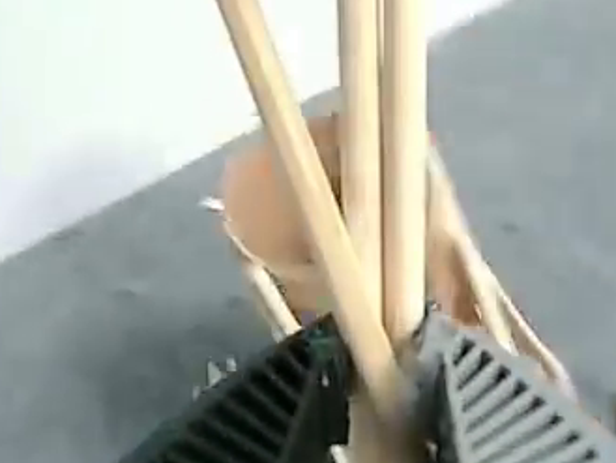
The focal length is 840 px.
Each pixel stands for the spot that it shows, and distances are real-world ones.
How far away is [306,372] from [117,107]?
44.3cm

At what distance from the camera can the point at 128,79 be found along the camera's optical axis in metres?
0.526

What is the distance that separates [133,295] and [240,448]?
17.00 inches

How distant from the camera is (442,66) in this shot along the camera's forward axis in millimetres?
579

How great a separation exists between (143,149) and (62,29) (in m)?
0.100

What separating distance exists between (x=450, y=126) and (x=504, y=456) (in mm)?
464

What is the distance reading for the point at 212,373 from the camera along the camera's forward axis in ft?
1.555

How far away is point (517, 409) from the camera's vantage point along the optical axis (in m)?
0.101

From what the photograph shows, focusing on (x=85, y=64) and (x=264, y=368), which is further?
(x=85, y=64)

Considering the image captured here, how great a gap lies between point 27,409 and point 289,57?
267 millimetres

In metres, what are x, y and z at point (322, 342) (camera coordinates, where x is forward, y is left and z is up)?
(0.124, -0.002, -0.016)

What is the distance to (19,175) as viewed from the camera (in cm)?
53.7

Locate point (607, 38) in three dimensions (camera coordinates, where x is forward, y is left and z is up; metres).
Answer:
(0.558, -0.204, 0.131)

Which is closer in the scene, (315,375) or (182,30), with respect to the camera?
(315,375)

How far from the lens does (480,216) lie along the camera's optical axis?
0.492 meters

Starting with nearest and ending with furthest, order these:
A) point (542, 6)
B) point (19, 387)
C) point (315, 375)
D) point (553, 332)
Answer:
point (315, 375)
point (553, 332)
point (19, 387)
point (542, 6)

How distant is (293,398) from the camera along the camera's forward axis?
0.112 meters

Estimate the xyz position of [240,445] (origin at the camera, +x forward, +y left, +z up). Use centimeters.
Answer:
(10.3, 0.8, -2.5)

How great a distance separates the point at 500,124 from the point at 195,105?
0.650ft

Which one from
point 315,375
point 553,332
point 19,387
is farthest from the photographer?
point 19,387

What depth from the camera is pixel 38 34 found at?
1.591 ft

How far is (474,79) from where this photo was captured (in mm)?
564
